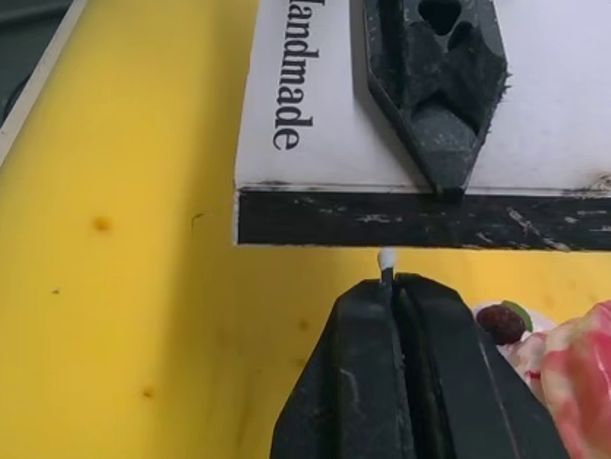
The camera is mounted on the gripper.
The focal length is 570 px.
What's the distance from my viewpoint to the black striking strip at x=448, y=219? 0.108 m
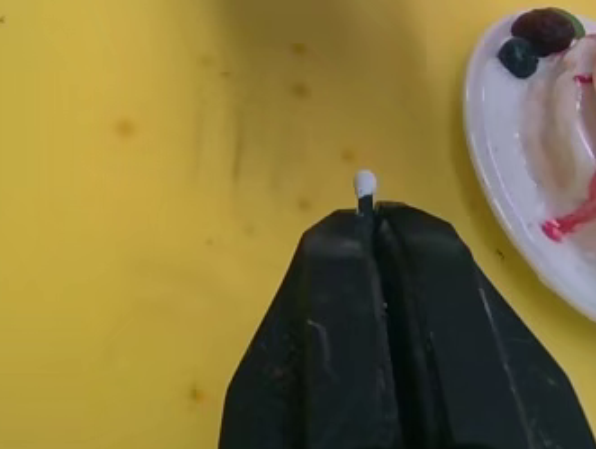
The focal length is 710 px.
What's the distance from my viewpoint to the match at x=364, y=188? 0.113 m
